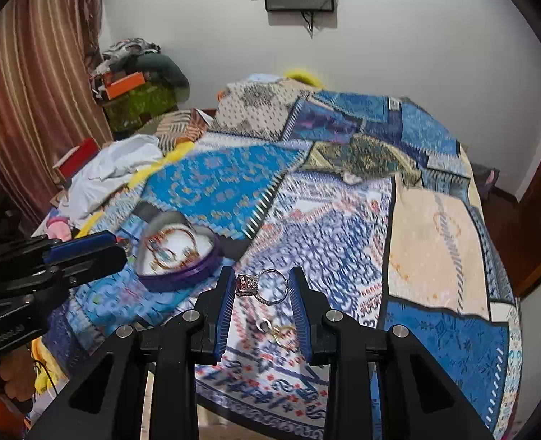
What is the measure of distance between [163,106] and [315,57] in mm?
1165

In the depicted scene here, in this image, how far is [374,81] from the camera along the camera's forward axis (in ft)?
3.518

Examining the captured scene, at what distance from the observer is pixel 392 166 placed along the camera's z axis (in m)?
0.394

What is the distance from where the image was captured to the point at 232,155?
0.403 metres

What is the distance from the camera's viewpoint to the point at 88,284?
22.1cm

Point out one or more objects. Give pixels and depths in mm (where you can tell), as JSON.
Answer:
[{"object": "striped curtain", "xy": [32, 100]}, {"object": "cluttered stand", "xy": [137, 90], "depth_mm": 1127}, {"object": "pink stone", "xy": [245, 285]}]

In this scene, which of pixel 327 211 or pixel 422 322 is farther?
pixel 327 211

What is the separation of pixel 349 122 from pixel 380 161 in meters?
0.248

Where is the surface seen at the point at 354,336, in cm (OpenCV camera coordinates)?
(3.0, 4.0, 6.6)

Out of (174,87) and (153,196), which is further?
(174,87)

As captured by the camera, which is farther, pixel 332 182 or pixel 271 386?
pixel 332 182

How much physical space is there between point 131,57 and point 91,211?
1237 mm

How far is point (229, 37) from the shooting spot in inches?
43.07

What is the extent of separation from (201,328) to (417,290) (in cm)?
20.2

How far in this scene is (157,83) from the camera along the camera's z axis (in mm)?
1256

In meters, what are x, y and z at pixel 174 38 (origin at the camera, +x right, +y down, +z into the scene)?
(-0.698, -1.374, 1.131)

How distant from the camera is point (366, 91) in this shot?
114.4 centimetres

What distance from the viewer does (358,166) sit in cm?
39.2
